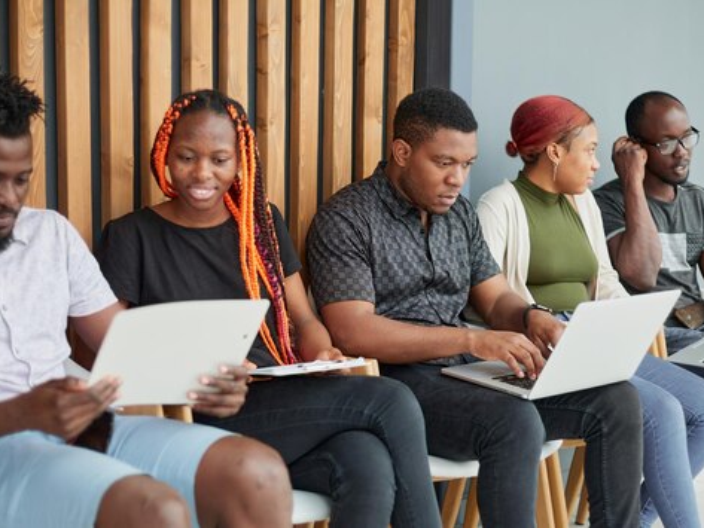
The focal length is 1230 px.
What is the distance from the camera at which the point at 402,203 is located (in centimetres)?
318

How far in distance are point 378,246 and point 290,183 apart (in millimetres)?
427

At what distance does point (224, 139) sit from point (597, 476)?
119cm

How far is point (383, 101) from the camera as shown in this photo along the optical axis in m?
3.67

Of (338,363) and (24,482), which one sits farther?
(338,363)

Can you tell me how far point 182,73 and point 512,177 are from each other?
4.77 feet

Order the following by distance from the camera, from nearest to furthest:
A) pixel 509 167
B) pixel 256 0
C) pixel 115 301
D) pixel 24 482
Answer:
pixel 24 482 → pixel 115 301 → pixel 256 0 → pixel 509 167

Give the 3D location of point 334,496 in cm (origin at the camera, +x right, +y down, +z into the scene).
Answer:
(-4, 47, 248)

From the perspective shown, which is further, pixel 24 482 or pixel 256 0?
pixel 256 0

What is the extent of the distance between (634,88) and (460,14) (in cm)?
114

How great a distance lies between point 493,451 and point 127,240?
0.95 meters

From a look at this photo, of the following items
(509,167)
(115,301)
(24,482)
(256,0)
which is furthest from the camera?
(509,167)

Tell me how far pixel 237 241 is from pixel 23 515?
1006 millimetres

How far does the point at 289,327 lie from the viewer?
3.00 metres

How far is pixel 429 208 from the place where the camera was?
316cm

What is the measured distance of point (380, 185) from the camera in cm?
319

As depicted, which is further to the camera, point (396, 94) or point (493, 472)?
point (396, 94)

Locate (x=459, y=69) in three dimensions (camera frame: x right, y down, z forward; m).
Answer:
(0.32, -0.58, 3.67)

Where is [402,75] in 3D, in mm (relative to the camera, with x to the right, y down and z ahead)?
(151, -565, 3666)

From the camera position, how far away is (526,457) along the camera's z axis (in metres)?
2.73

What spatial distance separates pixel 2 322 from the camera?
228cm

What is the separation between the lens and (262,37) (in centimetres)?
326

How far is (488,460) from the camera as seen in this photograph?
2.74m
